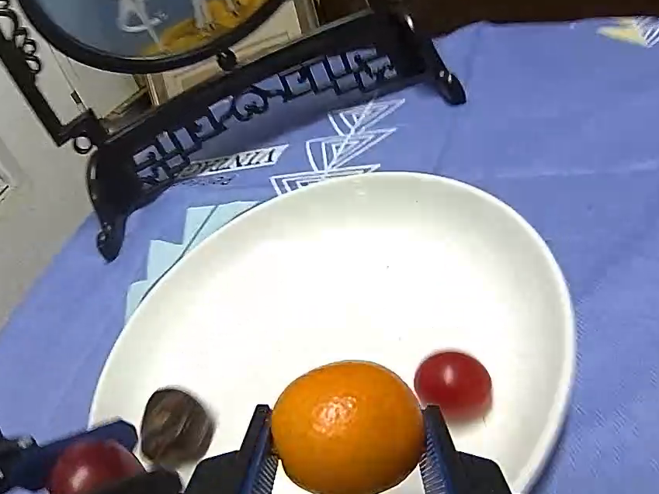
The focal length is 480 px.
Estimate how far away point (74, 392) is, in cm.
32.2
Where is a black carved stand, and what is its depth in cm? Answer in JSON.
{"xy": [369, 51], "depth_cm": 44.6}
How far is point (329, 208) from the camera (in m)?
0.307
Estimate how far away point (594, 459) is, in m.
0.170
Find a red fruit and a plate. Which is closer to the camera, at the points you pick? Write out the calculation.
Red fruit: at (452, 380), depth ≈ 18.3 cm
Plate: at (391, 268), depth ≈ 27.5 cm
Depths: 18.3 < 27.5
Closer to the camera: red fruit
